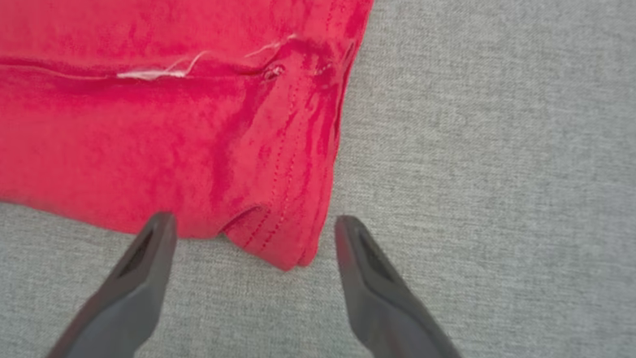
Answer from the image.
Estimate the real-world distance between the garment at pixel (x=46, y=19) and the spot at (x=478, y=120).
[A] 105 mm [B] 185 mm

[B]

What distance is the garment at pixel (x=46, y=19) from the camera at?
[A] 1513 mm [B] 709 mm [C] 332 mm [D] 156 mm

[D]

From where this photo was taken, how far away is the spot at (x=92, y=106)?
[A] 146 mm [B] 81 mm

[A]

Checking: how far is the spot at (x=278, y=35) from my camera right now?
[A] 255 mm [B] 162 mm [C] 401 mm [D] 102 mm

[B]

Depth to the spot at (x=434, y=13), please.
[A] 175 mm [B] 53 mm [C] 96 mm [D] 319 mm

[A]

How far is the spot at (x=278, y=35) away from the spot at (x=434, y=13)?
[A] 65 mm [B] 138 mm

[A]

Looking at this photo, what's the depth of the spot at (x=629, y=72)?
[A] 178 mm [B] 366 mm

[A]

